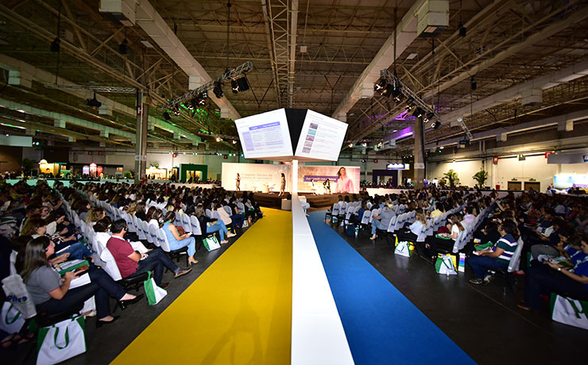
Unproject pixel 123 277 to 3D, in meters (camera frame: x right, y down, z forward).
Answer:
(-2.07, 1.15, 3.05)

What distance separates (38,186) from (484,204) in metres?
15.5

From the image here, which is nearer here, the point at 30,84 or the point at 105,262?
the point at 105,262

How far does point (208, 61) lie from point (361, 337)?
1194cm

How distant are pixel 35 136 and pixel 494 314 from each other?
35706 mm

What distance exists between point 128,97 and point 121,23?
11.7 m

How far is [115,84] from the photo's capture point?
43.8 ft

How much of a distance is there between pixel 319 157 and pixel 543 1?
307 inches

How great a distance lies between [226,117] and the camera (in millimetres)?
14875

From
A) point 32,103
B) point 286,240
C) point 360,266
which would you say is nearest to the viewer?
point 360,266

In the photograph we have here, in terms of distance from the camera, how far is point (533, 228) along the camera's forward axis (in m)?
5.73

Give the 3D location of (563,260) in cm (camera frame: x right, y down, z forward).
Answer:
(345, 100, 321)

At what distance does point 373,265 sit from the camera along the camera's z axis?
4.91 metres

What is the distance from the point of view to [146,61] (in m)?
11.0

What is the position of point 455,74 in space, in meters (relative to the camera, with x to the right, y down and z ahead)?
(6.83, -4.55, 10.61)

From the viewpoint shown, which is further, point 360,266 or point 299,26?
point 299,26

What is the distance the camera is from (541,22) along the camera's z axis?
20.9 feet

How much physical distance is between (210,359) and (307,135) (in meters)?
8.56

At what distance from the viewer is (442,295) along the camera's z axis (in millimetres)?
3625

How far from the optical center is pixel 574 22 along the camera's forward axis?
602 cm

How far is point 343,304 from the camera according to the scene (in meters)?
3.44

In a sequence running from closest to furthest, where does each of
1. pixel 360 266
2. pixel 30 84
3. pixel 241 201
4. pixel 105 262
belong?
pixel 105 262, pixel 360 266, pixel 241 201, pixel 30 84
